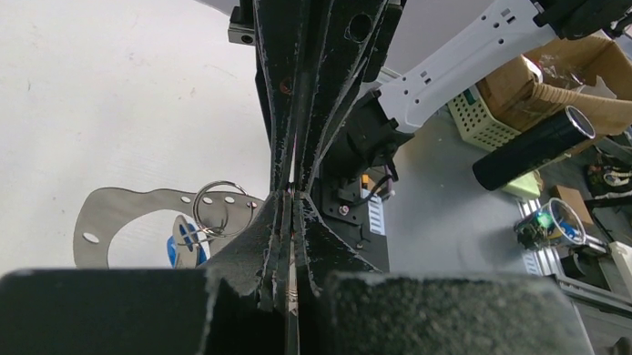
### Give your best guess for how wide the black cylinder at [563, 130] is. Reply in plain English.
About 2.6 inches across.

### Guess how far the black cylinder at [563, 130] is from the lens. Reply in plain English.
It's 26.7 inches away.

